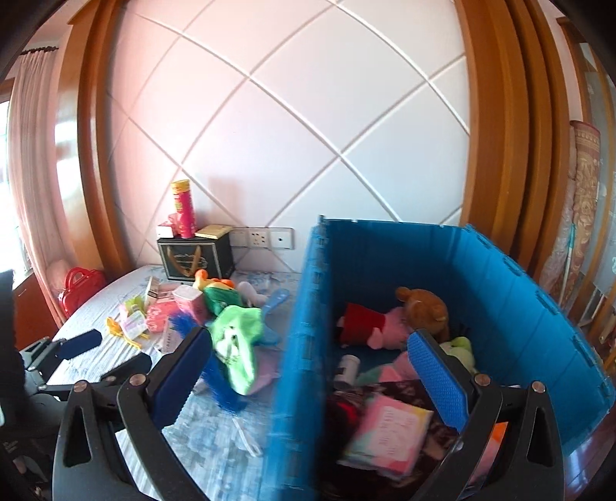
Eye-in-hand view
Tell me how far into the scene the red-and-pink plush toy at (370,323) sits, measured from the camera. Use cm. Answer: Estimated at 54.3 centimetres.
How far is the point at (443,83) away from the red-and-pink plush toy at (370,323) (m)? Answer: Roughly 0.808 metres.
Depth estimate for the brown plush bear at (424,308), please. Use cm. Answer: It's 47.2 centimetres away.
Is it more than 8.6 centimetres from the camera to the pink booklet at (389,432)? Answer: Yes
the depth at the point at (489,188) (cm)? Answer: It's 56.7 centimetres away.
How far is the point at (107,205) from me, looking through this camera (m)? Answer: The point at (107,205) sits about 0.790 metres away.
